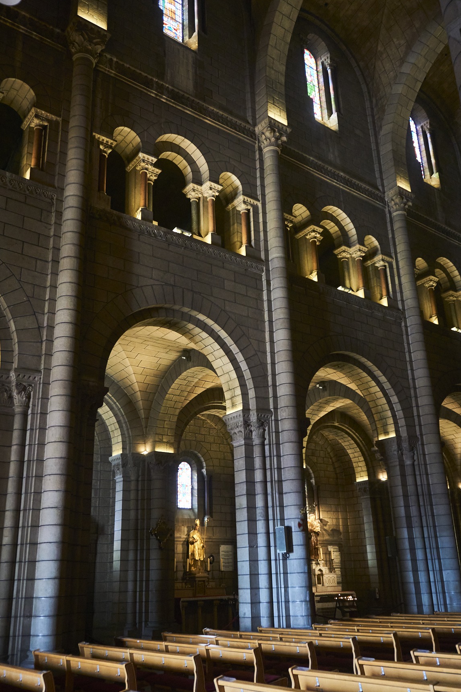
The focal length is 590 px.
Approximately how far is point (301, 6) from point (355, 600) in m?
18.8

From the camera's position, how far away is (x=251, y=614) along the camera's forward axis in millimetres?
11769

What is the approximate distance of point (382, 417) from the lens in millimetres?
16980

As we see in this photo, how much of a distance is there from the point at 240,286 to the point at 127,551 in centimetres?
788

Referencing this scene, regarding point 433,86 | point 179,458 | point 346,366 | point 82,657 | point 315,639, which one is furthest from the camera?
point 433,86

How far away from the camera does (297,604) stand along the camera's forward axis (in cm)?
1188

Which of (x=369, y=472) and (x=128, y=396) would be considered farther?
(x=369, y=472)

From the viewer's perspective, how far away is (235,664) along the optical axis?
695cm

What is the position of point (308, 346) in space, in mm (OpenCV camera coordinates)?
(1963, 11, 14898)

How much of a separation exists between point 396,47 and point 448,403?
12.5 meters

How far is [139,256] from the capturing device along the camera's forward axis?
12489 millimetres

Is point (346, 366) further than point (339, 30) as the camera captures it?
No

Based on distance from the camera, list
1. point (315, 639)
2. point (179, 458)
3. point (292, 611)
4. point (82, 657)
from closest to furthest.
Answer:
point (82, 657), point (315, 639), point (292, 611), point (179, 458)

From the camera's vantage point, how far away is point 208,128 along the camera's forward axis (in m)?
15.1

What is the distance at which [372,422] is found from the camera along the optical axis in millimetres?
17977

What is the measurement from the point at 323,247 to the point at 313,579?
12.7 metres

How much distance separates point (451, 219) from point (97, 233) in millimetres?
15029

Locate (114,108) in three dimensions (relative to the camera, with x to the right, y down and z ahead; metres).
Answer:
(-2.57, -5.28, 13.22)

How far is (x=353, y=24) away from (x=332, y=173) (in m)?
6.48

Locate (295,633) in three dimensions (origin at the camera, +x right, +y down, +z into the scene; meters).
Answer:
(0.86, 3.82, 7.84)

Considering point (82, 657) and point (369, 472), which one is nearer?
point (82, 657)

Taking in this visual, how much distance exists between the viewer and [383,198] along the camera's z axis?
1922 cm

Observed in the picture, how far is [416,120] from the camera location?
22909mm
